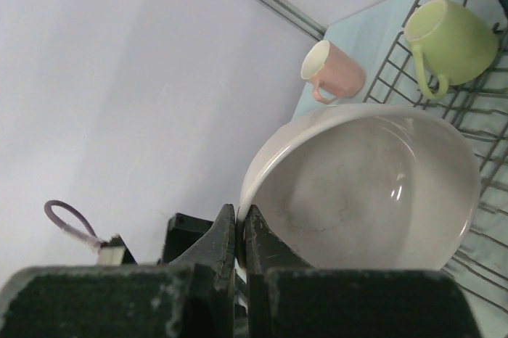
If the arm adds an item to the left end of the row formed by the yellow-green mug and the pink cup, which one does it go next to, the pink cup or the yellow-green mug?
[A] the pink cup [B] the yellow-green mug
A
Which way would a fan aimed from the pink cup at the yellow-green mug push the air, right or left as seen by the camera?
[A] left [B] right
B
